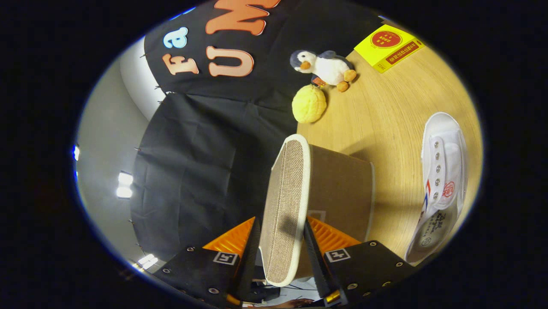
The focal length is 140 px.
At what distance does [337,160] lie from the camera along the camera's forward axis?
0.699 feet

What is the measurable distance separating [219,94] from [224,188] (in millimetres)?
905

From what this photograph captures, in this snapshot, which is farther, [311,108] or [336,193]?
[311,108]

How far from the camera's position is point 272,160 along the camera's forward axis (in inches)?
44.91

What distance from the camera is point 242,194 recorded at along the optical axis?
1.022 m

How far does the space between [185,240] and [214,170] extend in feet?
2.470

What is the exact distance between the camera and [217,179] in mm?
982

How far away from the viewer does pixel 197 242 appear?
0.809 metres

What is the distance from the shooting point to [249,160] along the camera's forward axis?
1.092 metres

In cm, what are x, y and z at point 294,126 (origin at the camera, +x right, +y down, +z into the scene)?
(12.8, -31.3, 110.5)

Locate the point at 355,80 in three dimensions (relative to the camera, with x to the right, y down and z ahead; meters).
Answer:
(0.246, -0.293, 0.329)

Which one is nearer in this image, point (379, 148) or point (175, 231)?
point (379, 148)

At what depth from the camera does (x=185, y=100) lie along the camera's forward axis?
968 mm

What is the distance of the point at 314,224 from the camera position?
0.124 metres

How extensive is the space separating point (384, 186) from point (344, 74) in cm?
38.4

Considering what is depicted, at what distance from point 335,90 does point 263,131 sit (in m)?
0.752

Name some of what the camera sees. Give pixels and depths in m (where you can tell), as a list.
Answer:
- penguin plush (326, 66): 0.330 m
- storage box (342, 193): 0.203 m
- white canvas shoe (443, 171)
- flat yellow box (388, 46)
- wooden table (385, 116): 0.236 m
- yellow bun-shaped toy (309, 104): 0.462 m

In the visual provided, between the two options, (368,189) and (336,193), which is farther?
(368,189)
